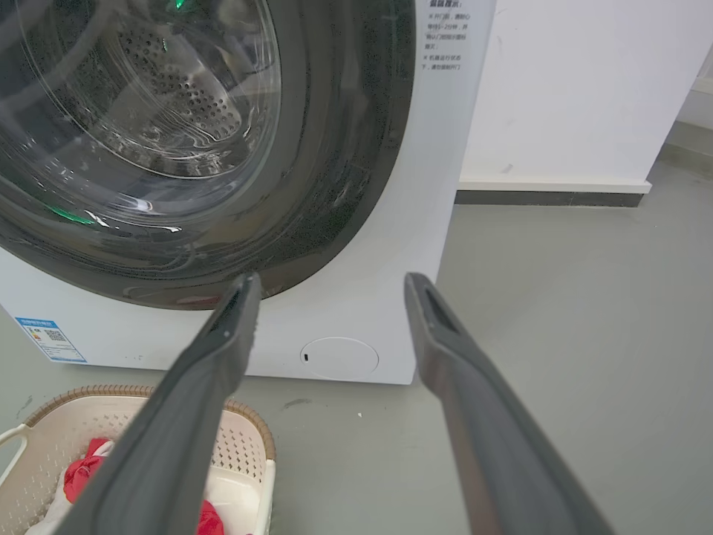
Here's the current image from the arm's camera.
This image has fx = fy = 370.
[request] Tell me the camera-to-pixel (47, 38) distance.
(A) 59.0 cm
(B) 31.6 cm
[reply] B
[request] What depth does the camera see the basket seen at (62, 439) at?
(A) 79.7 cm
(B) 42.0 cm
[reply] B
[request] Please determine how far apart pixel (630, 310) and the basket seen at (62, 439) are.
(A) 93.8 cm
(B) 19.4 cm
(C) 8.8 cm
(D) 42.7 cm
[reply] A
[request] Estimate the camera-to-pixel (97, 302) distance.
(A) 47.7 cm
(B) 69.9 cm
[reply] A
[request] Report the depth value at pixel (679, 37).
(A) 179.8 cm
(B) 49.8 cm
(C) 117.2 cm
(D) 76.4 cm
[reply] D
